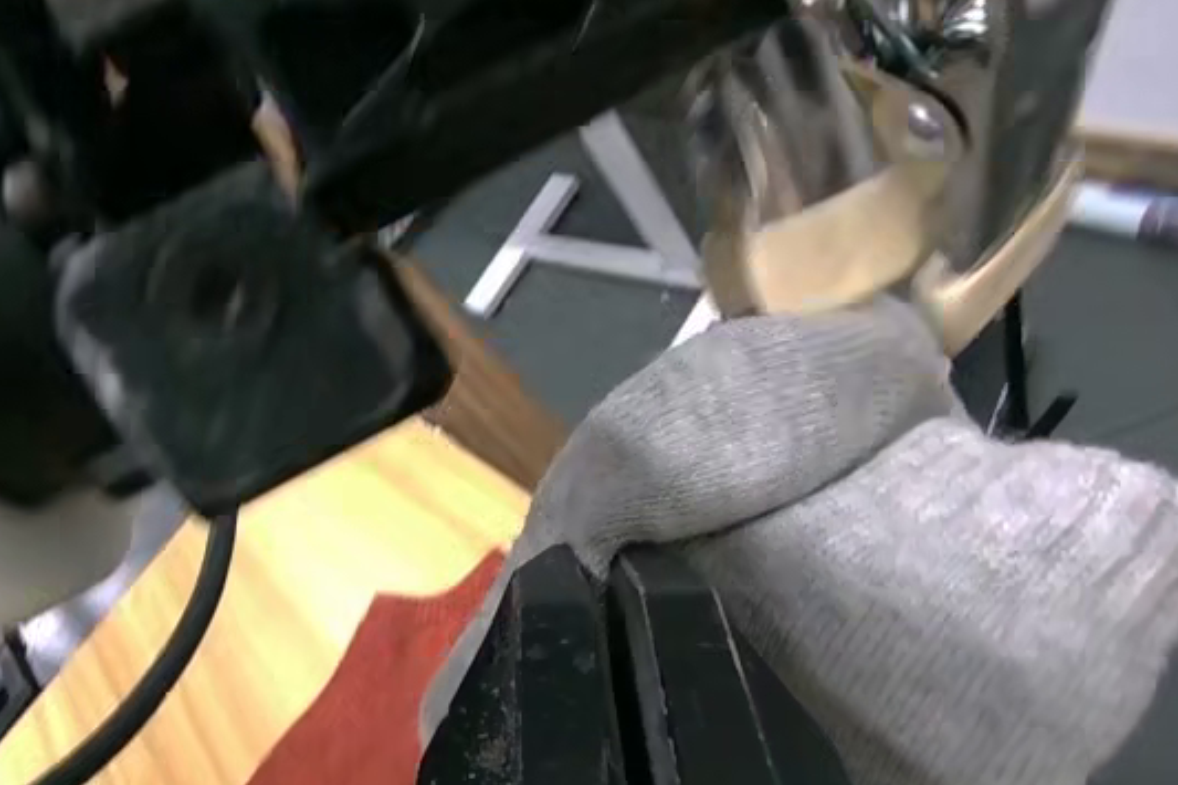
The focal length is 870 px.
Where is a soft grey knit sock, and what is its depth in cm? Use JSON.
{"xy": [973, 602], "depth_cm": 8.4}
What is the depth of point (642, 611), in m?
0.077
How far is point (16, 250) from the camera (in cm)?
7.9
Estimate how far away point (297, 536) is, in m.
0.429
